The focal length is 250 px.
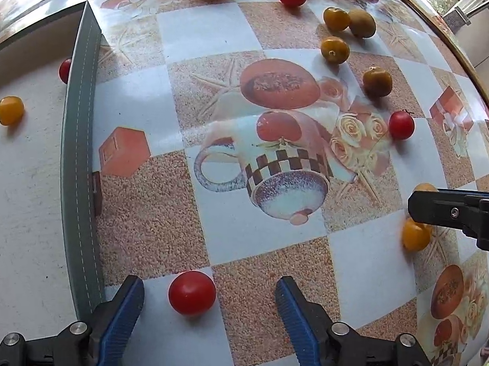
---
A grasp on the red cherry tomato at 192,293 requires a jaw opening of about 2 cm.
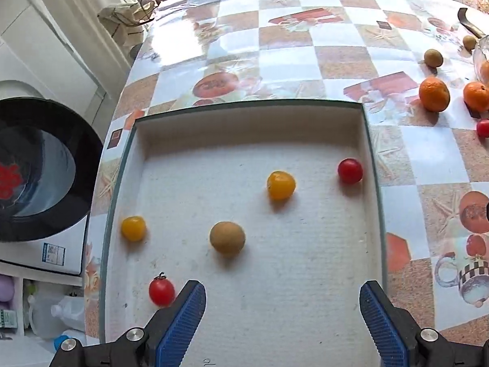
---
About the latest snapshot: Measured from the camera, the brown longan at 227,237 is 17 cm away.
